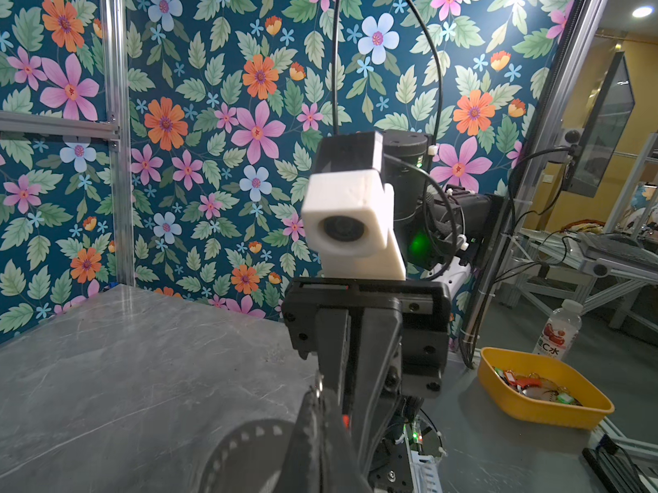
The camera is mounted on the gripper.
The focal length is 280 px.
[request] is the spot at pixel column 237, row 187 closer than 39 centimeters to the camera
Write 1 for yes and 0 for no.
[reply] 0
[request] Please compute the straight-line distance between the plastic bottle @ column 558, row 331 and the spot at pixel column 415, row 304.
[reply] ~83 centimeters.
[request] Say whether the yellow tray @ column 537, row 412 sits closer to the lens than the plastic bottle @ column 558, row 331 does. Write 1 for yes and 0 for no.
[reply] 1
[request] Straight-line distance, the yellow tray @ column 537, row 412 to the spot at pixel column 444, row 178?
[reply] ~51 centimeters.
